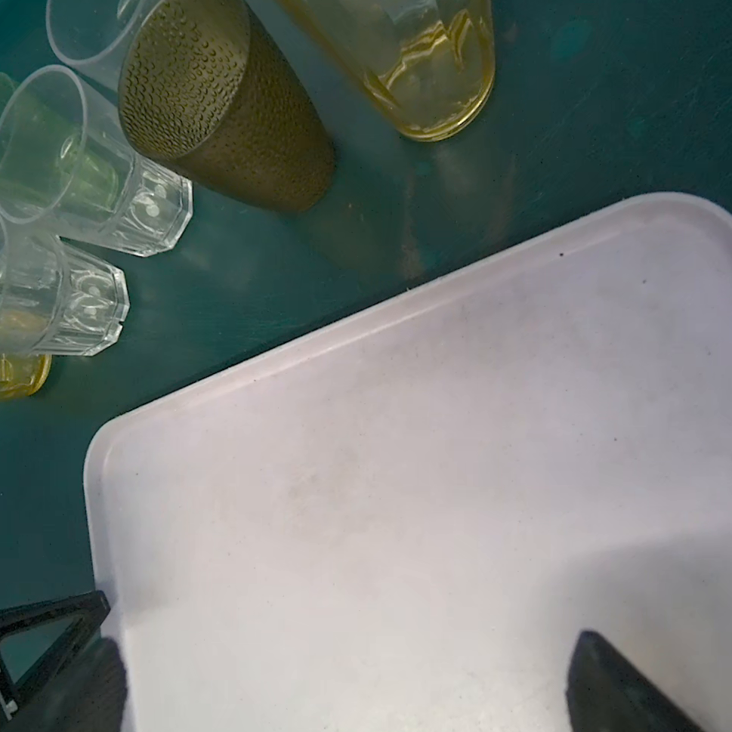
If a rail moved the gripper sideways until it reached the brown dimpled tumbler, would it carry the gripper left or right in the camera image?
left
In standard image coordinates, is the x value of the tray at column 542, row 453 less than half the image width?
no
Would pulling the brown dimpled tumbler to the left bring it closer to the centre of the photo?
no
